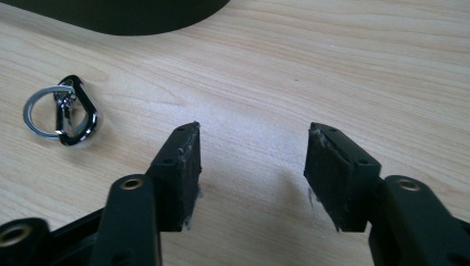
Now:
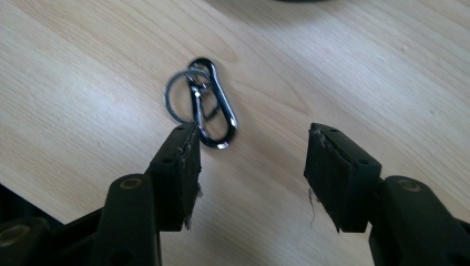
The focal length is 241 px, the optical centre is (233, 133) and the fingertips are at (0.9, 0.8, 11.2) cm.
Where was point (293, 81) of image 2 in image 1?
[164, 83]
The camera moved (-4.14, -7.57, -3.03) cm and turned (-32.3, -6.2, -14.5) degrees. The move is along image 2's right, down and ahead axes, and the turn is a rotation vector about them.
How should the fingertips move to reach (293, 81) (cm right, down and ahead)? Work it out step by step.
Same point in image 1: (164, 83)
Lens distortion: small
Corrected for the turn = (164, 83) rotated by (32.3, 6.2, 14.5) degrees = (213, -115)
Parallax in y = -115 − 81 = -196 px
Pixels from centre = -115 − 133 = -248 px
Depth = (focal length × move down − pixels from centre × move ahead) ÷ parallax = (241 × (-7.57) − (-248) × (-3.03)) ÷ (-196) = (-1824.37 − 751.44) ÷ (-196) = -2575.81 ÷ (-196) = 13.1 cm
Right of the camera = (x − centre x) × depth ÷ focal length = (293 − 233) × 13.1 ÷ 241 = 3.3 cm
Down from the camera = (y − centre y) × depth ÷ focal length = (81 − 133) × 13.1 ÷ 241 = -2.8 cm
From the fingertips = (right, down, depth) − fingertips = (3.3, -2.8, 13.1) − (0.9, 0.8, 11.2) = (2.4, -3.6, 1.9) cm
If I closed now, would that point be between the fingertips? no
